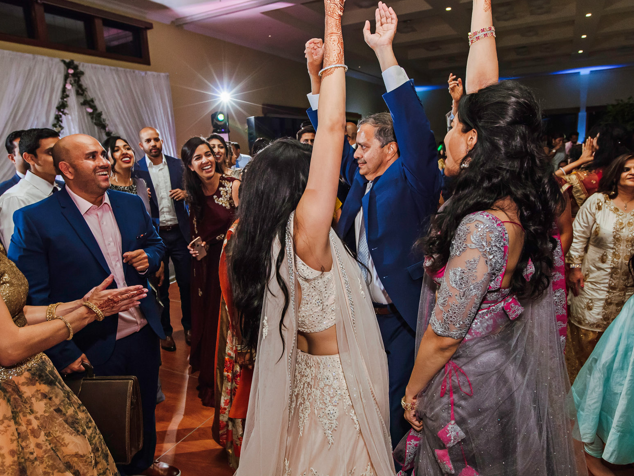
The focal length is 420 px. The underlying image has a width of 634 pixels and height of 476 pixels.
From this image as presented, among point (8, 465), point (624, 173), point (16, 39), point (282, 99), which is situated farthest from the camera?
point (282, 99)

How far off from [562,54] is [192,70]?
8.17 m

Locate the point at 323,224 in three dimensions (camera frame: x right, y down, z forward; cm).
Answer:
(1, -4, 110)

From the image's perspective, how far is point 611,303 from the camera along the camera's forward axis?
8.01ft

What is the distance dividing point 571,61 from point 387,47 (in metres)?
11.3

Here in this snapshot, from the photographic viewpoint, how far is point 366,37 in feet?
4.73

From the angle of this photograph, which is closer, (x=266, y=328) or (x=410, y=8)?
(x=266, y=328)

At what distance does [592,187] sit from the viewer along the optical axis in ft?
11.3

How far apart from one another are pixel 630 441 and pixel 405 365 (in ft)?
4.07

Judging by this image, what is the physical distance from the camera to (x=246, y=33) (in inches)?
289

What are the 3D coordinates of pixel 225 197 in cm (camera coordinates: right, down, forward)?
(-66, -29, 297)

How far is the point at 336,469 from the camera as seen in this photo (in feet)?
3.91

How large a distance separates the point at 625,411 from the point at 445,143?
5.38ft

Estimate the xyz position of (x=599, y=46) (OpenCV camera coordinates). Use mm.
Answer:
(5906, -4013, 8946)

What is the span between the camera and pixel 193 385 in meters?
3.07

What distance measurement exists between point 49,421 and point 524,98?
164 cm

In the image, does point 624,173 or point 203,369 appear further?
point 203,369

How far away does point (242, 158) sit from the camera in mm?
5893

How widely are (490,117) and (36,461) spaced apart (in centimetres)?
160

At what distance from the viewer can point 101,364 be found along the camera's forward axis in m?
1.80

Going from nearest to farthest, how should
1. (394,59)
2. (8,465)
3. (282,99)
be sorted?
1. (8,465)
2. (394,59)
3. (282,99)

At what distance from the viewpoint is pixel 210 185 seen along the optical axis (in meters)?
3.09
